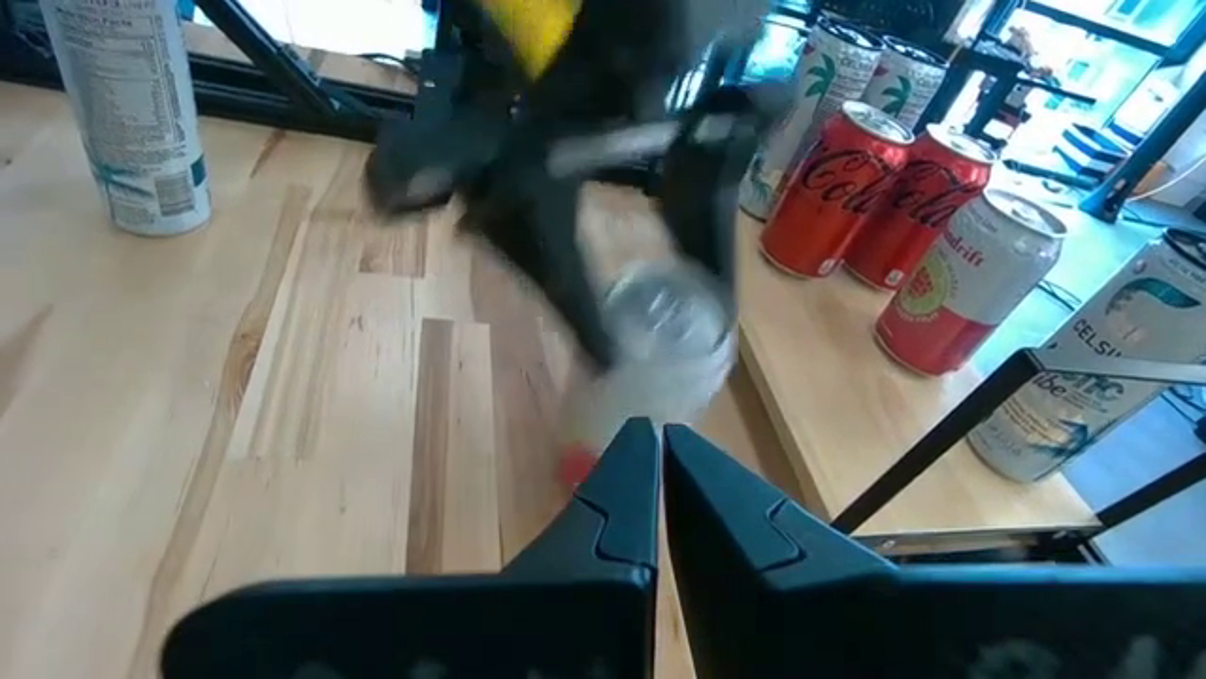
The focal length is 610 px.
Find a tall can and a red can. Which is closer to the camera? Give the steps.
Tall can: at (115, 36), depth ~ 30.6 cm
Red can: at (839, 185), depth ~ 41.9 cm
Depths: 30.6 < 41.9
Closer: tall can
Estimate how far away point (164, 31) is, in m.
0.318
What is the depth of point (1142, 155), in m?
3.619
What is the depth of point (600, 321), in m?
0.225
